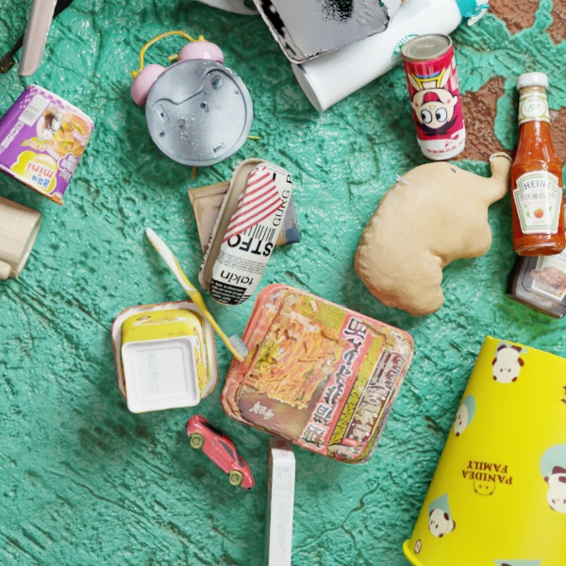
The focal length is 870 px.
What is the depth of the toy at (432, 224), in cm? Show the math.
Edges: (505, 152), (380, 302)
Real size ≈ 22.0 cm
Size in pixels = √((505 − 380)² + (302 − 152)²) = 195 px
Distance = focal length × real size ÷ size in pixels = 870 × 22.0 ÷ 195 = 98.2 cm
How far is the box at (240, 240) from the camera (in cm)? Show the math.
Edges: (274, 163), (218, 302)
Real size ≈ 16.6 cm
Size in pixels = √((274 − 218)² + (302 − 163)²) = 150 px
Distance = focal length × real size ÷ size in pixels = 870 × 16.6 ÷ 150 = 96.3 cm
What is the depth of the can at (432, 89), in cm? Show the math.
Edges: (423, 35), (446, 160)
Real size ≈ 13.9 cm
Size in pixels = √((446 − 423)² + (160 − 35)²) = 127 px
Distance = focal length × real size ÷ size in pixels = 870 × 13.9 ÷ 127 = 95.2 cm
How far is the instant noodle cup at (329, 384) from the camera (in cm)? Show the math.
Edges: (243, 334), (397, 395)
Real size ≈ 18.7 cm
Size in pixels = √((397 − 243)² + (395 − 334)²) = 166 px
Distance = focal length × real size ÷ size in pixels = 870 × 18.7 ÷ 166 = 98.0 cm
